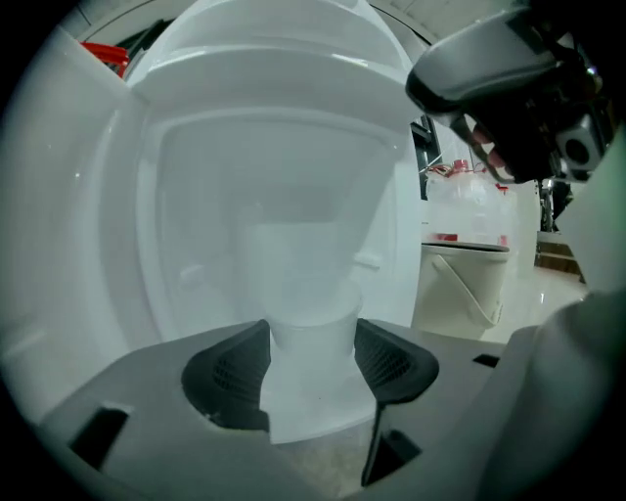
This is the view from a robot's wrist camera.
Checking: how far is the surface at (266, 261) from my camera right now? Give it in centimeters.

27.3 cm

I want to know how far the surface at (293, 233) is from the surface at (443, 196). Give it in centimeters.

54.8 cm

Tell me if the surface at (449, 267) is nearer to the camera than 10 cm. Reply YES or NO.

NO

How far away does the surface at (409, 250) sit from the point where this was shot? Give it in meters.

0.154 m

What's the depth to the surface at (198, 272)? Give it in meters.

0.153 m

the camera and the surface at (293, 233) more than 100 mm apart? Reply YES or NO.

YES

